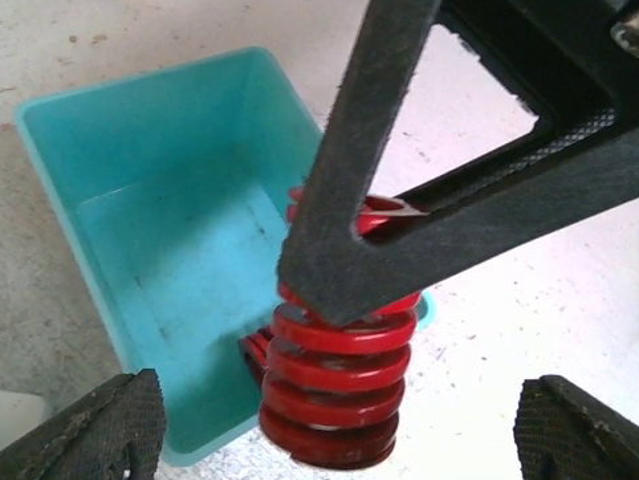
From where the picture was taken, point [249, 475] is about 224 millimeters away.
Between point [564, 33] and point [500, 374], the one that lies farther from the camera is point [500, 374].
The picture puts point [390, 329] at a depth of 92 millimeters.
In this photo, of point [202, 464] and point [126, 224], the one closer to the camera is point [202, 464].
